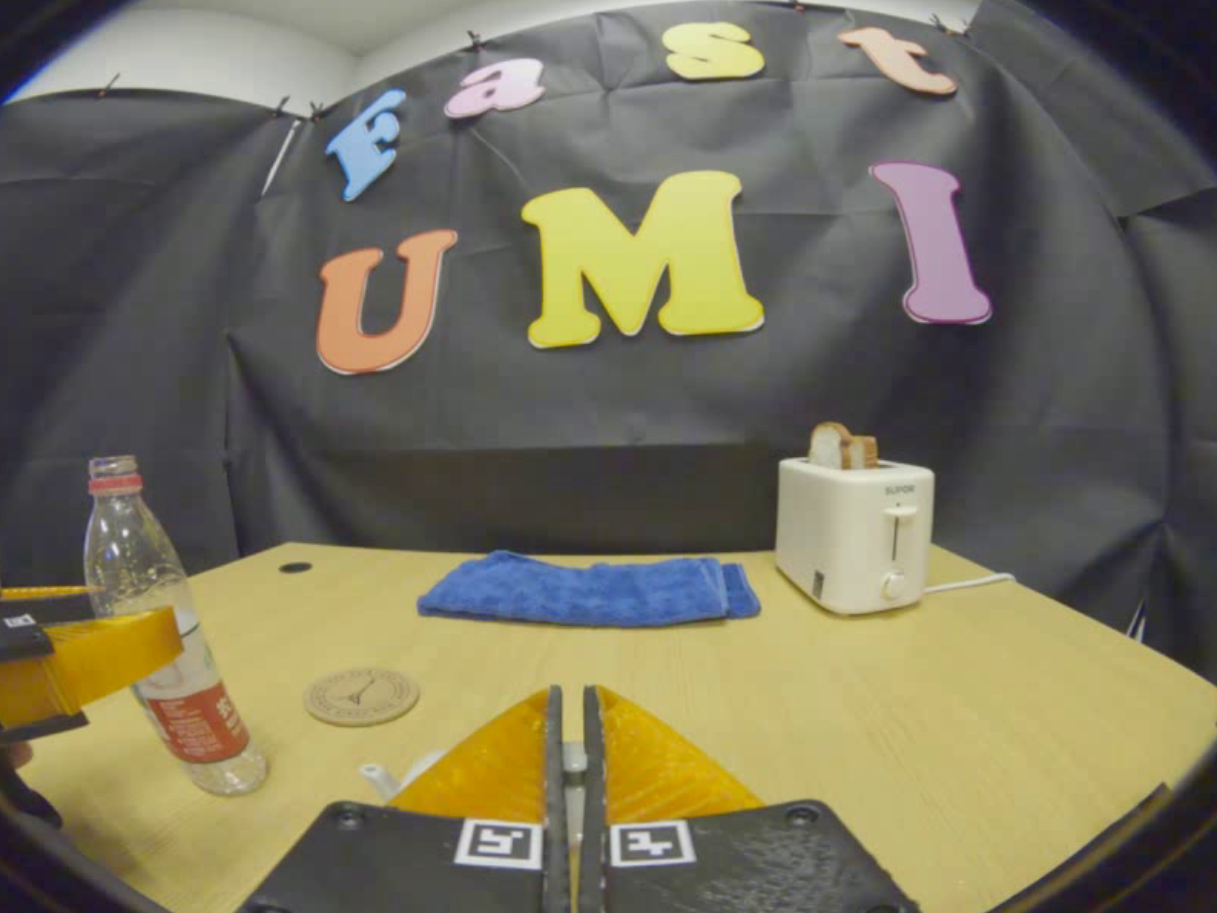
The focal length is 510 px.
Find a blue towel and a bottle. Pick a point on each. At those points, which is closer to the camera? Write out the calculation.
Blue towel: at (588, 589), depth ≈ 55.1 cm
Bottle: at (201, 723), depth ≈ 18.4 cm
Depths: 18.4 < 55.1
Closer: bottle
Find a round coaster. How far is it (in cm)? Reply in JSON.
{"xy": [361, 695], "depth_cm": 34.0}
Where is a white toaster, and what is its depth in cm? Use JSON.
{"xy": [854, 531], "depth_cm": 41.7}
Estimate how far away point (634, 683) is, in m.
0.365
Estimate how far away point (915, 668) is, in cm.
31.0
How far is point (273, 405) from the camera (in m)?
0.886
